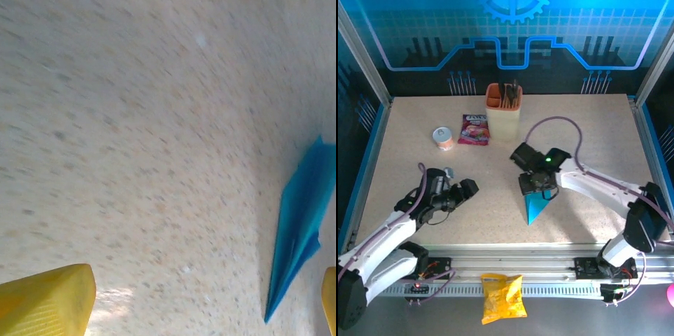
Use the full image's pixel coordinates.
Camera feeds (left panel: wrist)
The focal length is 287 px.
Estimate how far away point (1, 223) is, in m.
0.129
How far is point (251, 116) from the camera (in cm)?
24.5
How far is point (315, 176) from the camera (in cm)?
31.3
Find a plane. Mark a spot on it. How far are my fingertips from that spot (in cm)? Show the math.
Where the fingertips would meet: pixel (207, 281), depth ≈ 9.3 cm
Plane: pixel (303, 220), depth ≈ 29.7 cm
Forward = object depth - fingertip depth = 29.7 - 9.3 = 20.4 cm
Right of the fingertips ≈ 10.2 cm
Down from the fingertips ≈ 1.2 cm
Distance = √(forward² + right² + down²) = √(20.4² + 10.2² + 1.2²) = 22.8 cm
